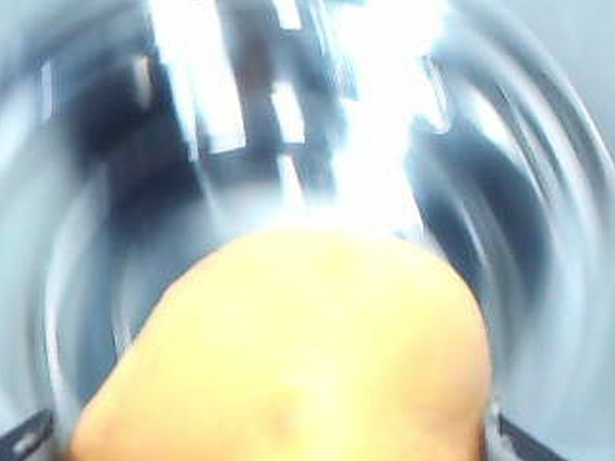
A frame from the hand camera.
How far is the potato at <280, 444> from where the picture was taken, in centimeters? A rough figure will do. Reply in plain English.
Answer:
The estimated depth of the potato at <280, 444> from the camera is 10 centimeters.
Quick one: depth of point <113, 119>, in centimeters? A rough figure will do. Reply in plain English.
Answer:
The distance from the camera to point <113, 119> is 34 centimeters.
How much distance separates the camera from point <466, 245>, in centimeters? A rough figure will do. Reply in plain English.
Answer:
The camera is separated from point <466, 245> by 36 centimeters.
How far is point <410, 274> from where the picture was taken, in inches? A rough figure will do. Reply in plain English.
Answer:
In camera coordinates, point <410, 274> has a depth of 5 inches.
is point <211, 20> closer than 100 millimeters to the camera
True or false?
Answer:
False
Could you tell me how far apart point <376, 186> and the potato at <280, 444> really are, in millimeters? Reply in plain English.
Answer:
The real-world distance between point <376, 186> and the potato at <280, 444> is approximately 288 millimeters.
